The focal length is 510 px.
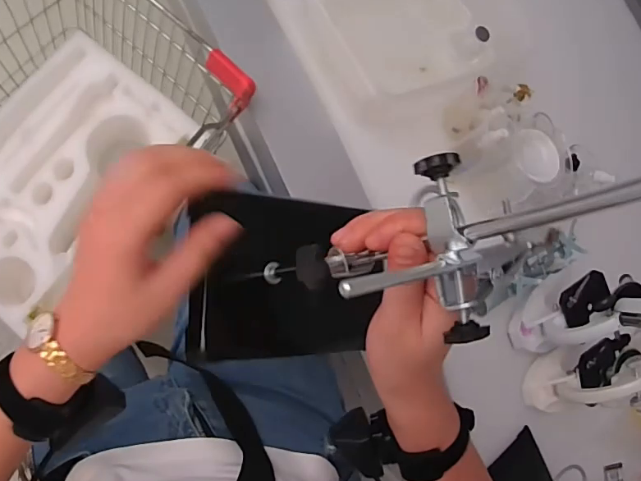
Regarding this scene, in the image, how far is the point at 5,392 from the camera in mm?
278

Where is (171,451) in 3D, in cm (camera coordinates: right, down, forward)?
(-11.2, 17.2, 37.0)

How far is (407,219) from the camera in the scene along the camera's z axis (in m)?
0.269

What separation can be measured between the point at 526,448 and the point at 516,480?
62 mm

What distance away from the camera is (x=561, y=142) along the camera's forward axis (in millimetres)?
703

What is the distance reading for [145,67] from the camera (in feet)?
2.594

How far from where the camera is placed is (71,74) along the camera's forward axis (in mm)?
728

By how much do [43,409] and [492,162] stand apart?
0.610m

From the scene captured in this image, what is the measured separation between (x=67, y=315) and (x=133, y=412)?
201mm

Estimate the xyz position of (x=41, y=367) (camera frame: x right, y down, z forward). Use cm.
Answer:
(-17.3, 8.6, 28.1)

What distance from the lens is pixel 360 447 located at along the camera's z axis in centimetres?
37.0

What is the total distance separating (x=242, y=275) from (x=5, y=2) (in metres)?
0.606

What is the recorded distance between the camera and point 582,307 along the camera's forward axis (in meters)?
0.695

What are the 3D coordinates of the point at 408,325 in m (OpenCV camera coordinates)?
(0.049, 0.047, 0.274)

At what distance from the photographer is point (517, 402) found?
2.509 ft

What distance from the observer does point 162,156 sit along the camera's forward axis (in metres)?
0.294
